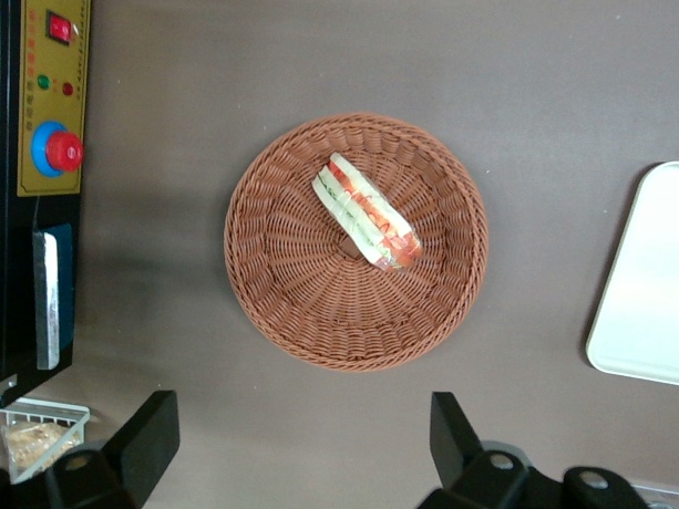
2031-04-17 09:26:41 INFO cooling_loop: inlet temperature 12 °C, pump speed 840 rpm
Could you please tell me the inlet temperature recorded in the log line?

The inlet temperature recorded is 12 °C.

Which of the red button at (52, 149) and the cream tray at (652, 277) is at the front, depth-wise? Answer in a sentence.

Between the cream tray at (652, 277) and the red button at (52, 149), the nearer to the camera turns out to be the red button.

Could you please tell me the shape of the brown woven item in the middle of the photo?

Round

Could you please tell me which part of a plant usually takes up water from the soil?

The roots

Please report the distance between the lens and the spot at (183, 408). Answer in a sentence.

In camera coordinates, the spot at (183, 408) has a depth of 23.8in.

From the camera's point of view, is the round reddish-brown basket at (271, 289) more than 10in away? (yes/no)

Yes

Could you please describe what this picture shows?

A wrapped sandwich sits in a woven basket on a grey surface, with a black machine with a yellow control panel on the left, a white tray on the right and black gripper fingers at the bottom.

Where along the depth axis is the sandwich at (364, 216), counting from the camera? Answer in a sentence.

Measured from the camera, the sandwich at (364, 216) is 16.8in away.

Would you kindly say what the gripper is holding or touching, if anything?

Nothing

